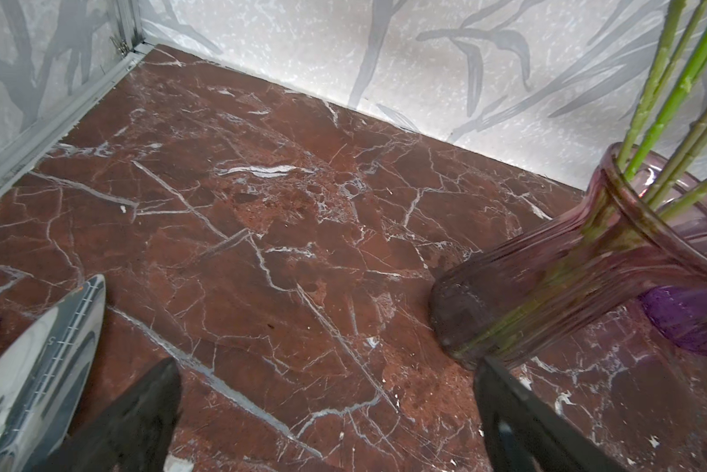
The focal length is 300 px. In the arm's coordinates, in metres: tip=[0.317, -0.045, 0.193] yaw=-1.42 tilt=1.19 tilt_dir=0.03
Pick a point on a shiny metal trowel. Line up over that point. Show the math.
Shiny metal trowel: at (28, 382)
Where the gripper would land: (255, 436)
Error right in the image ≈ -0.153 m
Error up in the image ≈ 0.023 m
Image right, in the arm's axes = (cos(yaw), sin(yaw)) = (cos(-1.42), sin(-1.42)) = (0.150, -0.989)
Image up, in the arm's axes = (-sin(yaw), cos(yaw)) = (0.989, 0.150)
Move = error right · image right + error up · image up = -0.153 · (0.150, -0.989) + 0.023 · (0.989, 0.150) = (0.000, 0.155) m
Target = tip + move = (0.317, -0.045) + (0.000, 0.155) = (0.317, 0.110) m
Length of the move = √(0.000² + 0.155²) = 0.155 m
Already lined up (within 0.02 m)? 0.155 ≥ 0.02, so no
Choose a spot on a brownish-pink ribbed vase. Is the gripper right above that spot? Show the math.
Brownish-pink ribbed vase: at (547, 272)
Where the gripper would land: (255, 436)
Error right in the image ≈ 0.187 m
Error up in the image ≈ 0.084 m
Image right, in the arm's axes = (cos(yaw), sin(yaw)) = (cos(-1.42), sin(-1.42)) = (0.150, -0.989)
Image up, in the arm's axes = (-sin(yaw), cos(yaw)) = (0.989, 0.150)
Move = error right · image right + error up · image up = 0.187 · (0.150, -0.989) + 0.084 · (0.989, 0.150) = (0.111, -0.172) m
Target = tip + move = (0.317, -0.045) + (0.111, -0.172) = (0.428, -0.217) m
Length of the move = √(0.111² + (-0.172)²) = 0.205 m
Lined up (within 0.02 m)? 0.205 ≥ 0.02, so no
